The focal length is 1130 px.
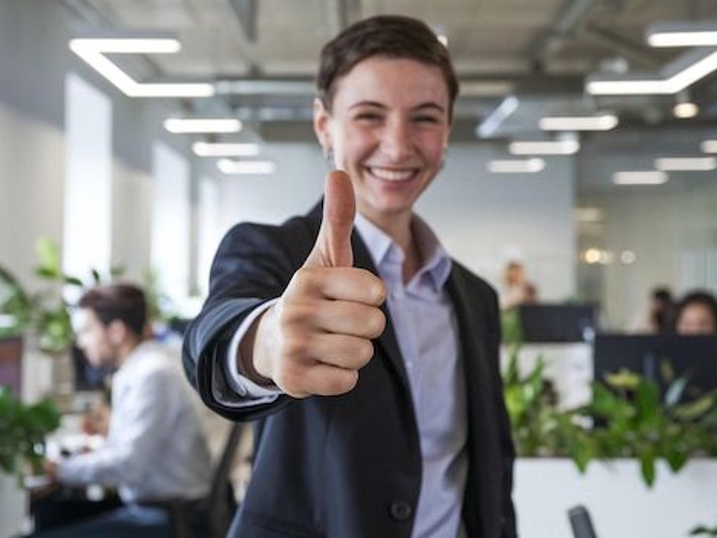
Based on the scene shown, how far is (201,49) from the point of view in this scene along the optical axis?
456 inches

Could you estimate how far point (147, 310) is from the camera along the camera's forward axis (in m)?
4.26

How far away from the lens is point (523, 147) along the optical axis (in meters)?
12.4

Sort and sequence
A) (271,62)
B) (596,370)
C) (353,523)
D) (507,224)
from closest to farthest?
1. (353,523)
2. (596,370)
3. (271,62)
4. (507,224)

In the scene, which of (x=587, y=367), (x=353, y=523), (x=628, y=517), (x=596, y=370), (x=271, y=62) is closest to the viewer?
(x=353, y=523)

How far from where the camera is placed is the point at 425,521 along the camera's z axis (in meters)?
1.46

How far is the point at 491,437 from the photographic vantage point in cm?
151

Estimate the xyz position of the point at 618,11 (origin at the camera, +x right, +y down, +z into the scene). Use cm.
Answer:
(220, -219, 956)

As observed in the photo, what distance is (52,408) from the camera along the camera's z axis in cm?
342

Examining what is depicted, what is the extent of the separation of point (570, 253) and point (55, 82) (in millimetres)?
8761

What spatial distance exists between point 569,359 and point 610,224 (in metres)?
10.7

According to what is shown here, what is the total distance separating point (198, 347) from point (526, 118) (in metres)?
10.4

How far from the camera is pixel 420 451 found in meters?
1.41

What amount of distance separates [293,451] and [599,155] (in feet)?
48.2

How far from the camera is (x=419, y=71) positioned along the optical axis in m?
1.46

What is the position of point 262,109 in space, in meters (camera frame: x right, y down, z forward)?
(-1.20, -1.99, 14.07)

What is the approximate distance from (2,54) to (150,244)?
16.4 ft

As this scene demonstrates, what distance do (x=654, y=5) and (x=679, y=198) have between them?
320 inches

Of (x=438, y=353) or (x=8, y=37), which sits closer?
(x=438, y=353)

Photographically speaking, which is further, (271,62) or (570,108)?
(271,62)

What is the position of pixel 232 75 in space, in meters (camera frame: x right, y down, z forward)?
(-1.40, -2.14, 12.47)

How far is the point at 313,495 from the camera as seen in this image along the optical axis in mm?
1372

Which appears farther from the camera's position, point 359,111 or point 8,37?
point 8,37
